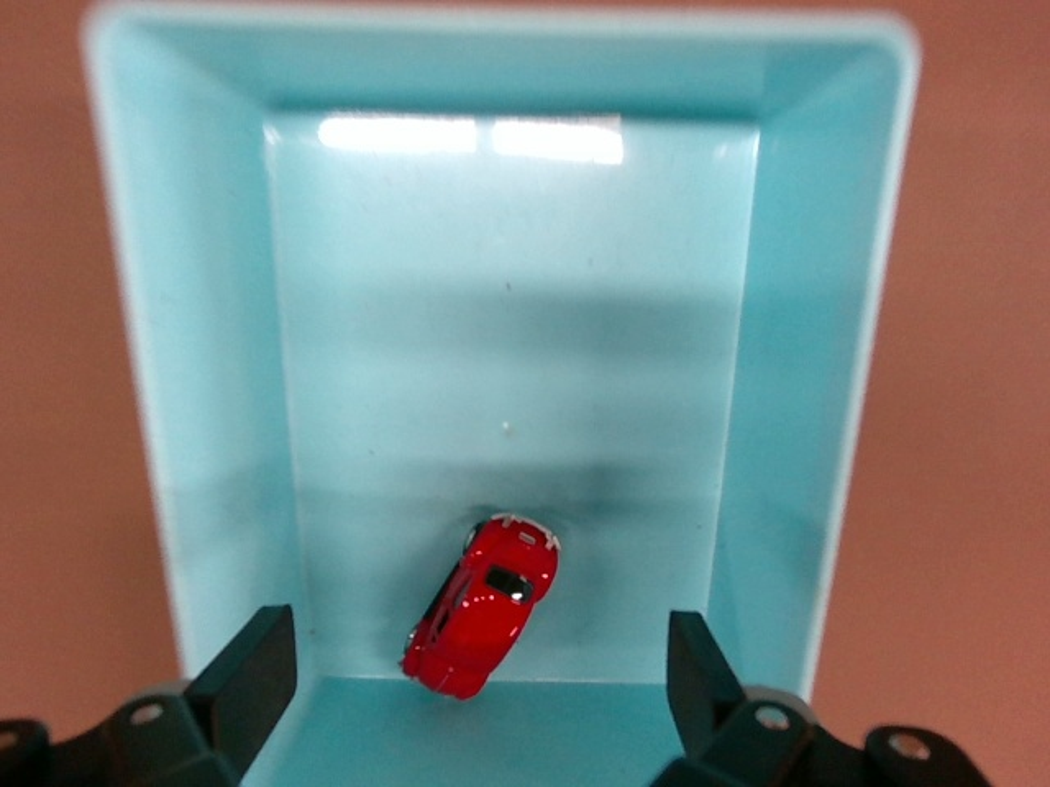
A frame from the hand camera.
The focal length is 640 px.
1. How long would a straight line from the toy at (484, 604) to the box at (205, 359) be?
0.16 m
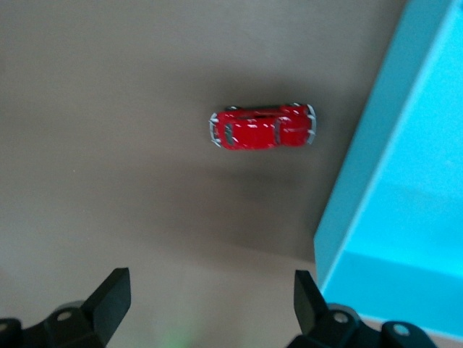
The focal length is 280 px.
2. How long would a straight line from the blue box at (405, 181) to the red beetle toy at (261, 127) be?
0.20 m
